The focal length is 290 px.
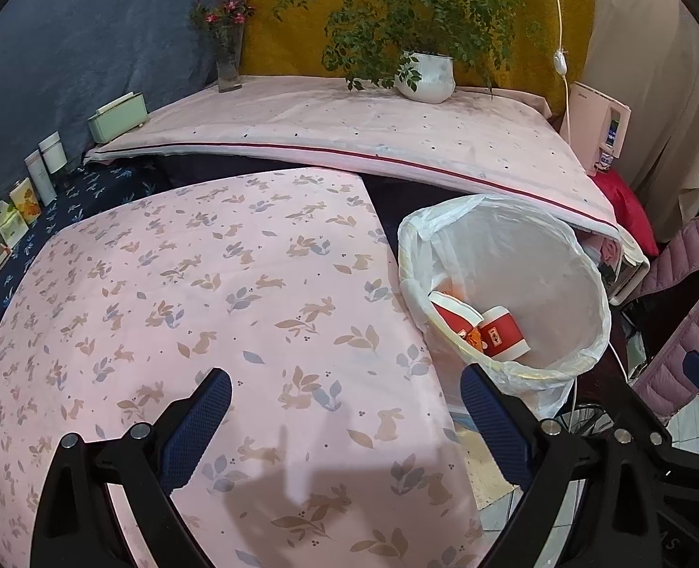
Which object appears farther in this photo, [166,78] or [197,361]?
[166,78]

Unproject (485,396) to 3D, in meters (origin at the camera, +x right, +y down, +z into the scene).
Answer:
(0.048, 0.039, 0.089)

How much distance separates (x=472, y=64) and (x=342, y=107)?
0.31 m

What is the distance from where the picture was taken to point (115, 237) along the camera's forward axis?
13.00 inches

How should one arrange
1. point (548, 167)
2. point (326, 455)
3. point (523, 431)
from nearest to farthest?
point (523, 431) < point (326, 455) < point (548, 167)

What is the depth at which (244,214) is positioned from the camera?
1.151ft

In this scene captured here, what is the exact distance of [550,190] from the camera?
0.34m

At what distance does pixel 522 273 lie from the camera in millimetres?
370

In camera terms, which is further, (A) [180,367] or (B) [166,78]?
(B) [166,78]

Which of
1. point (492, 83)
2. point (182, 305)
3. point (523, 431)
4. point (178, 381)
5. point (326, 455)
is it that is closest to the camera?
point (523, 431)

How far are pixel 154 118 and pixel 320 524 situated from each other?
3.609ft

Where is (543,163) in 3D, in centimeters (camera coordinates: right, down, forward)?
(36.3, -22.3, 42.5)

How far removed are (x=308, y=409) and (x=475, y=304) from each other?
350 mm

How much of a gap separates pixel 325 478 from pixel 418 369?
10.4cm

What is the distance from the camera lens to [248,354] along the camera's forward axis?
0.722 feet

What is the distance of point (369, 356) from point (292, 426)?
0.256 ft

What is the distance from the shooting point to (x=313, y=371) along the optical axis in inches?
8.30

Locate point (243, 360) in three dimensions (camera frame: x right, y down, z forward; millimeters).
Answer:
(-83, 61, 216)

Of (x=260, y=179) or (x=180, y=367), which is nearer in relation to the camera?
(x=180, y=367)

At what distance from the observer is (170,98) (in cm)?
84.6

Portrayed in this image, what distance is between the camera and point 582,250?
27.9 centimetres

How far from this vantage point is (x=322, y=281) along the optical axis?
0.27 metres

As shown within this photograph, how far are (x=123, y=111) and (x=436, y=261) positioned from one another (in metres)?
0.97
